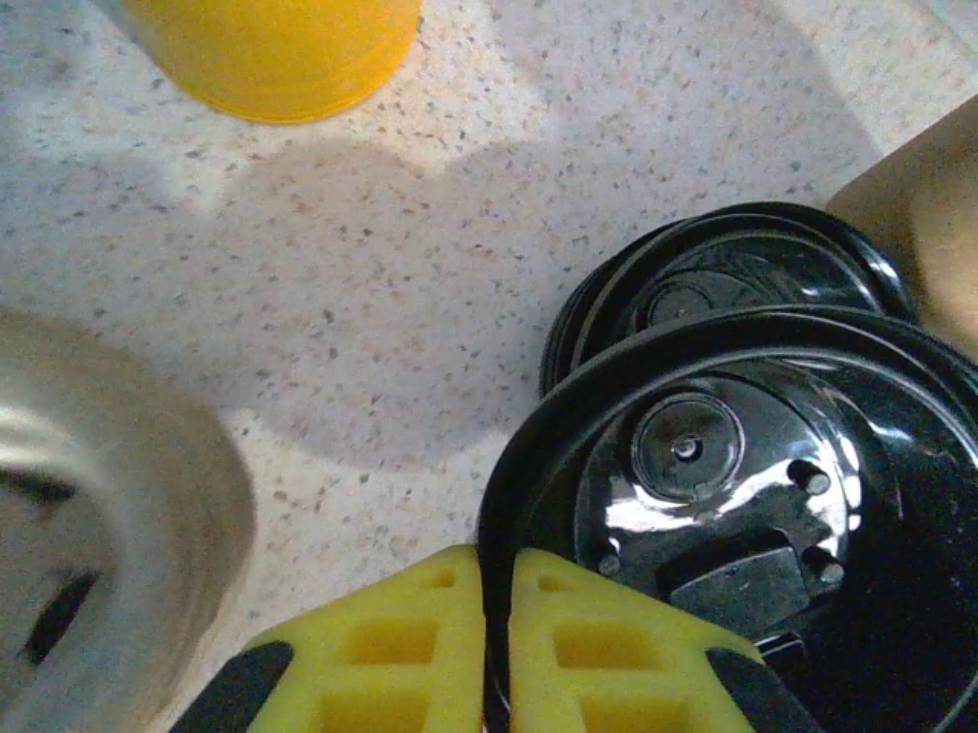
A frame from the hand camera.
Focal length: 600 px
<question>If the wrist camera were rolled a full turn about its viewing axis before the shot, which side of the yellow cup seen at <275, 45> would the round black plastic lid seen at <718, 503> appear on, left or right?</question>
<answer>Right</answer>
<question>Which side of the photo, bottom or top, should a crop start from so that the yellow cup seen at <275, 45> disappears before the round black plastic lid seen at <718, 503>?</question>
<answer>Top</answer>
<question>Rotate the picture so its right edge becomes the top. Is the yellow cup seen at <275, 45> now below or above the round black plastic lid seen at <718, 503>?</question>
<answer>Below</answer>
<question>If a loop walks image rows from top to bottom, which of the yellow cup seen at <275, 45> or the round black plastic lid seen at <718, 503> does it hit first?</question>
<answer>The yellow cup</answer>
